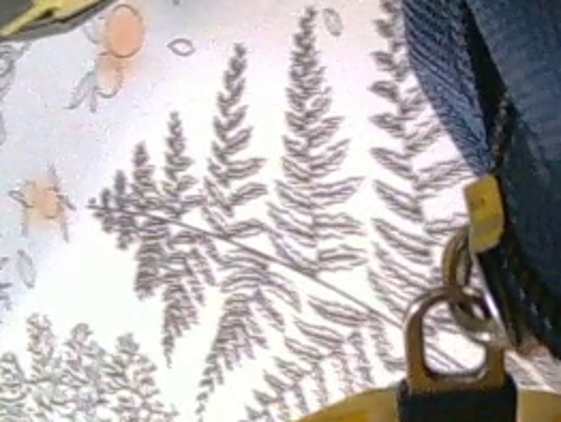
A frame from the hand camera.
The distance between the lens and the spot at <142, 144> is 17 cm.
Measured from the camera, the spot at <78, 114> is 19 cm away.
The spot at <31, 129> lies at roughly 20 cm from the camera.
